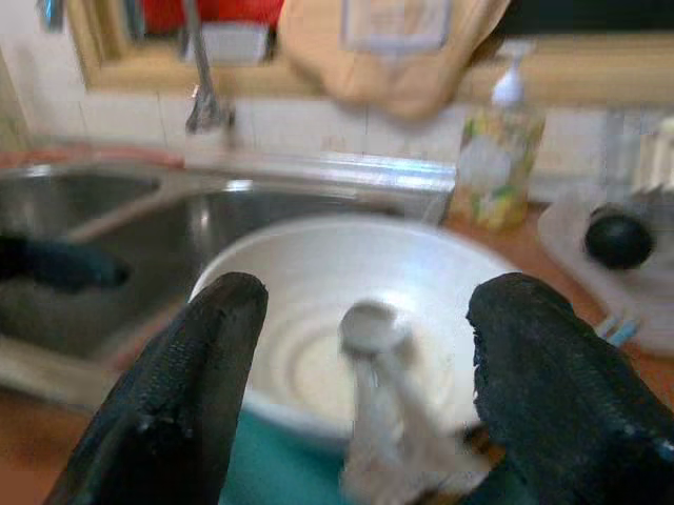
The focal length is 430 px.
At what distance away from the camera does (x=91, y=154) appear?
79.0 centimetres

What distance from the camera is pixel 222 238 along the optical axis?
0.631 m

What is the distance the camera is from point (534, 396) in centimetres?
7.3

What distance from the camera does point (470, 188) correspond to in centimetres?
46.7

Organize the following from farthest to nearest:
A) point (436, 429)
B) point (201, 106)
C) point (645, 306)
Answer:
point (201, 106) > point (645, 306) > point (436, 429)

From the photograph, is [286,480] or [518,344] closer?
[518,344]

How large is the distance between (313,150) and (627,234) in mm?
453

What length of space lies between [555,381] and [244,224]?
0.588 meters

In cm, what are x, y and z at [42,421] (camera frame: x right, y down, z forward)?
(-16.1, 9.7, 23.3)

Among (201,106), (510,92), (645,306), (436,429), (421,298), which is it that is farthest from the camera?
(201,106)

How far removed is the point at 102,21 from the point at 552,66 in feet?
2.457

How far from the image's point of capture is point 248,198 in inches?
24.39

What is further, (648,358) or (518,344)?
(648,358)

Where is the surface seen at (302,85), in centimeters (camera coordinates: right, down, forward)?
(-4.8, -24.5, 64.0)

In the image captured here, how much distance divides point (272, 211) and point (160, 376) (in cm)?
55.9

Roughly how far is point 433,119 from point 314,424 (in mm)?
512

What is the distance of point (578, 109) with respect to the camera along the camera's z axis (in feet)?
1.667

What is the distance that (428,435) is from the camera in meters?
0.137

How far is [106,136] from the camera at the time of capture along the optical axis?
2.693 feet

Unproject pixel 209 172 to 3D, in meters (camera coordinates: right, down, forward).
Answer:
(-0.207, -0.123, 0.697)

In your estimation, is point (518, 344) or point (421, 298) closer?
point (518, 344)

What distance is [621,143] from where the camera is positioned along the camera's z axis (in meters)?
0.498

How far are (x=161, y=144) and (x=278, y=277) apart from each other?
622mm
